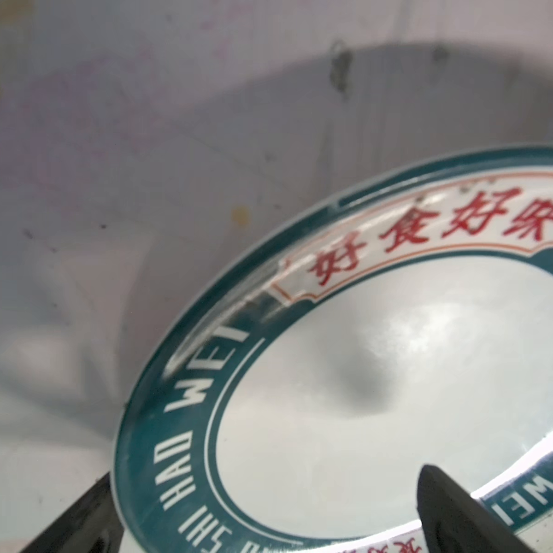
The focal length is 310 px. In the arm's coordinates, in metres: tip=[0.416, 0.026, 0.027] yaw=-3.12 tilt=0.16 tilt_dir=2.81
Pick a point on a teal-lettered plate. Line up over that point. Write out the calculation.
Teal-lettered plate: pixel (471, 319)
Going straight down, the gripper lands at: (262, 448)
Offset right in the picture: about 0.063 m
Offset up in the picture: about 0.041 m
Picture right, in the arm's axes = (cos(yaw), sin(yaw)) = (cos(-3.12), sin(-3.12)) = (-1.000, -0.022)
Picture up, in the arm's axes = (-sin(yaw), cos(yaw)) = (0.022, -1.000)
Move = offset right * picture right + offset up * picture up = 0.063 * (-1.000, -0.022) + 0.041 * (0.022, -1.000) = (-0.062, -0.042) m
Goal = tip + move = (0.416, 0.026) + (-0.062, -0.042) = (0.354, -0.016) m
Length of the move = sqrt((-0.062)^2 + (-0.042)^2) = 0.075 m
Lined up before the move (within 0.02 m)? 0.075 >= 0.02, so no
